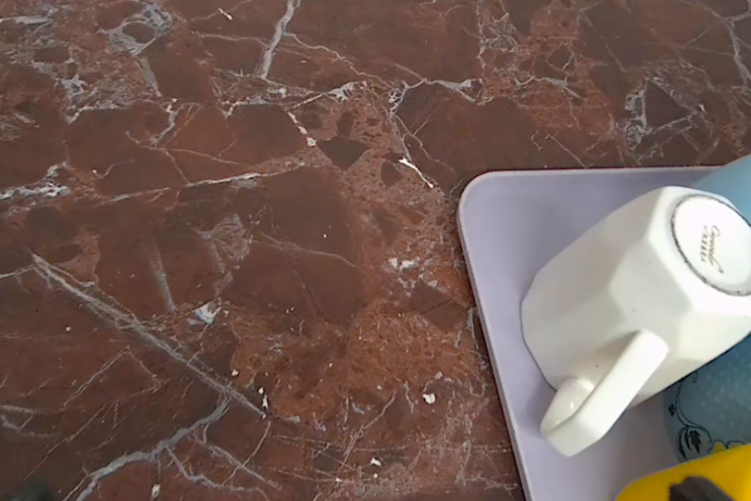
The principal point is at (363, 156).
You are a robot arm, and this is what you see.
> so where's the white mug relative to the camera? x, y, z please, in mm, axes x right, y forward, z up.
(123, 277, -60)
